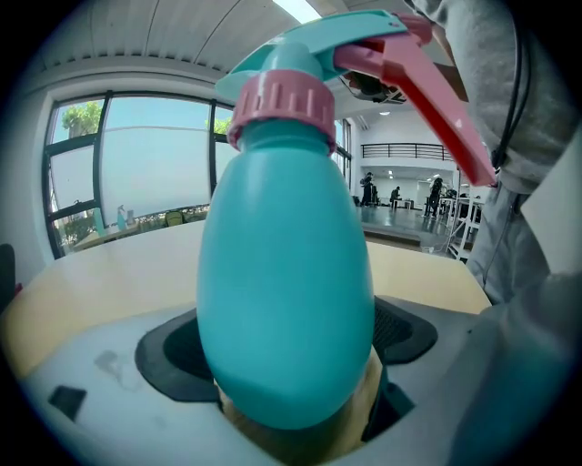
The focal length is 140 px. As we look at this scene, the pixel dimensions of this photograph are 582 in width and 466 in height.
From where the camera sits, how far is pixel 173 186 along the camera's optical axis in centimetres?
158.7

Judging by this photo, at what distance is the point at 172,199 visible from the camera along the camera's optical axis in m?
1.621

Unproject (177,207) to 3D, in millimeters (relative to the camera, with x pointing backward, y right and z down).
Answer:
(-1703, -1755, -393)

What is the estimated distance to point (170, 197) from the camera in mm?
1591

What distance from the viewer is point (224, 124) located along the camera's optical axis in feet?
6.187

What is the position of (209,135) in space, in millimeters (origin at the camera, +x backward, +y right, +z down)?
(-1748, -1365, -1592)

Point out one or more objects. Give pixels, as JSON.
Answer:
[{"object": "spray bottle", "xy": [283, 301]}]

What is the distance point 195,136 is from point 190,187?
0.812 m

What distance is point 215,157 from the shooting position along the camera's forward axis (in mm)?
1923

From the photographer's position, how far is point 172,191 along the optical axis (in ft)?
5.230

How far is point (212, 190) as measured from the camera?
6.667 feet

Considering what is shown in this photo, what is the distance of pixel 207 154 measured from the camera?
6.065 ft
